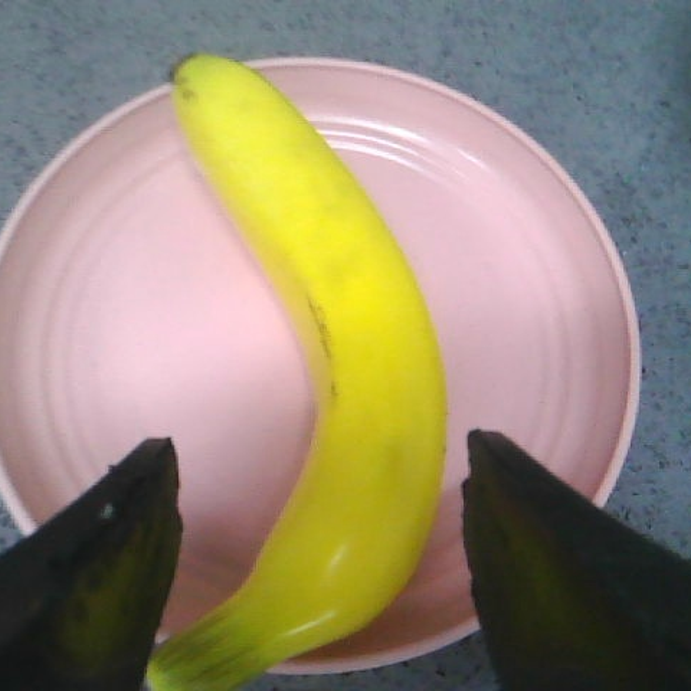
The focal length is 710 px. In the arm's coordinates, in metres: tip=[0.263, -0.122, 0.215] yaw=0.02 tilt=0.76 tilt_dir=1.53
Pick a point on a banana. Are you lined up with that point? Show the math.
Banana: at (343, 346)
Where the gripper would land if lowered vertically: (293, 550)
Gap right in the picture ≈ 0.011 m
Gap up in the picture ≈ 0.053 m
Picture right, in the arm's axes = (cos(yaw), sin(yaw)) = (cos(0.02), sin(0.02)) = (1.000, 0.020)
Picture up, in the arm's axes = (-sin(yaw), cos(yaw)) = (-0.020, 1.000)
Move = gap right × picture right + gap up × picture up = 0.011 × (1.000, 0.020) + 0.053 × (-0.020, 1.000) = (0.010, 0.053) m
New position = tip + move = (0.263, -0.122) + (0.010, 0.053) = (0.273, -0.069) m
Length of the move = √(0.010² + 0.053²) = 0.054 m
Lined up (within 0.02 m)? 0.054 ≥ 0.02, so no
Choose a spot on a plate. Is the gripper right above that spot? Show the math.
Plate: at (89, 333)
Where the gripper would land if lowered vertically: (293, 550)
Gap right in the picture ≈ -0.066 m
Gap up in the picture ≈ 0.068 m
Picture right, in the arm's axes = (cos(yaw), sin(yaw)) = (cos(0.02), sin(0.02)) = (1.000, 0.020)
Picture up, in the arm's axes = (-sin(yaw), cos(yaw)) = (-0.020, 1.000)
Move = gap right × picture right + gap up × picture up = -0.066 × (1.000, 0.020) + 0.068 × (-0.020, 1.000) = (-0.067, 0.067) m
New position = tip + move = (0.263, -0.122) + (-0.067, 0.067) = (0.196, -0.055) m
Length of the move = √((-0.067)² + 0.067²) = 0.095 m
Lined up (within 0.02 m)? 0.095 ≥ 0.02, so no
